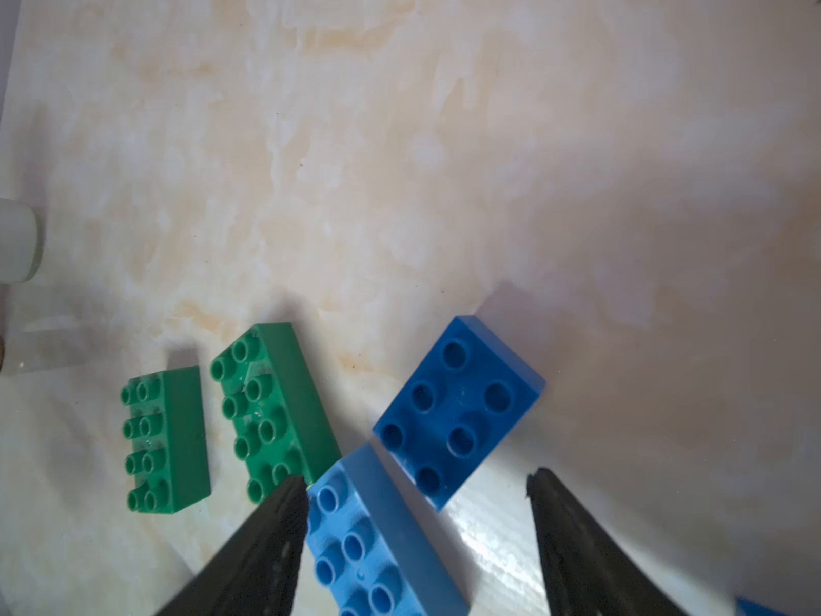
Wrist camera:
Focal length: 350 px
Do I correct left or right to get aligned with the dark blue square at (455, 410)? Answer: right
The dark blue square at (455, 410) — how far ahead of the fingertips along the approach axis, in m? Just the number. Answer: 0.018
